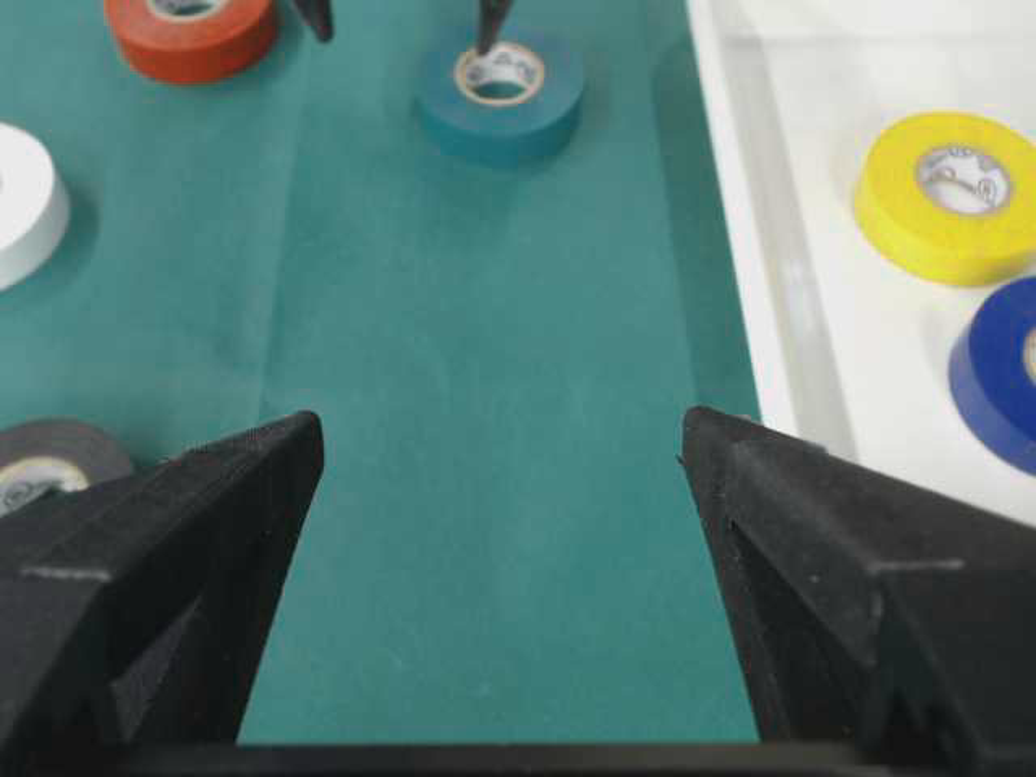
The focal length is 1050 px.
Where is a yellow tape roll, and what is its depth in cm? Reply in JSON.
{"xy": [947, 185], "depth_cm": 41.8}
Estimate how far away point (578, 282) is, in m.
0.401
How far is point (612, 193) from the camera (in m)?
0.425
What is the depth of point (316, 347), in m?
0.386
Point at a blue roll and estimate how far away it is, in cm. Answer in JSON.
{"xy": [994, 355], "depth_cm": 36.2}
